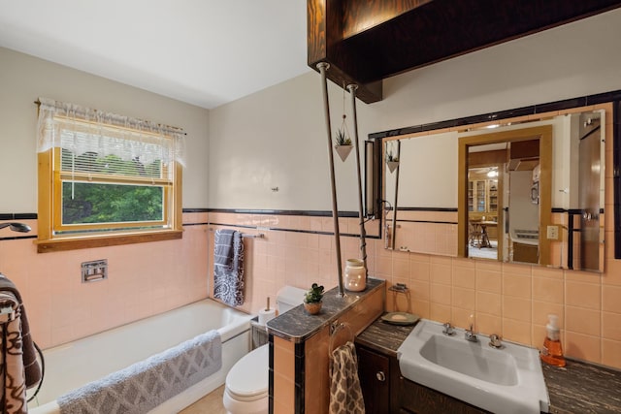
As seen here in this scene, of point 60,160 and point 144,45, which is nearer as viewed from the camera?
point 144,45

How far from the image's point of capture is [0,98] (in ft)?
5.78

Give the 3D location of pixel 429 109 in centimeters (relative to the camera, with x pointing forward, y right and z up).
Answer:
(155, 70, 58)

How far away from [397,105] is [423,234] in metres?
0.82

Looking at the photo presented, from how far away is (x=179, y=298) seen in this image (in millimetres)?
2701

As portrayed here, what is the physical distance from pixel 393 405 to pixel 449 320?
56 centimetres

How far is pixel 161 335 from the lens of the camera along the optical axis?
94.3 inches

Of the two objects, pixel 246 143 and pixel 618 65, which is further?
pixel 246 143

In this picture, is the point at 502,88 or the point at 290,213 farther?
the point at 290,213

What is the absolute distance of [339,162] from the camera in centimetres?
190

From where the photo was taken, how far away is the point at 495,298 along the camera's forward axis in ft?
4.47

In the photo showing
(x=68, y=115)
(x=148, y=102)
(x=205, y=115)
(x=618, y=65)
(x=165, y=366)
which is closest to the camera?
(x=618, y=65)

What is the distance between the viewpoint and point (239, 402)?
1.44 m

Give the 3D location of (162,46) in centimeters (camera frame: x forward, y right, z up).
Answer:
(176, -99, 108)

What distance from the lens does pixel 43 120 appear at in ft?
6.26

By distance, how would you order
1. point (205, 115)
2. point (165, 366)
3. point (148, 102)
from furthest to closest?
1. point (205, 115)
2. point (148, 102)
3. point (165, 366)

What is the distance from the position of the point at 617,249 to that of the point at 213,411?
2.43 metres

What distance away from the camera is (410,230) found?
1607mm

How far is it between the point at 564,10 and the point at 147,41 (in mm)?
2194

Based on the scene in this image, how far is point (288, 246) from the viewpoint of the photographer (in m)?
2.20

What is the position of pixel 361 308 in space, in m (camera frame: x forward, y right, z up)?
(1.42, 0.28, -0.55)

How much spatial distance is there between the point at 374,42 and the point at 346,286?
1.29 metres

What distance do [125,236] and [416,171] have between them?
2445 mm
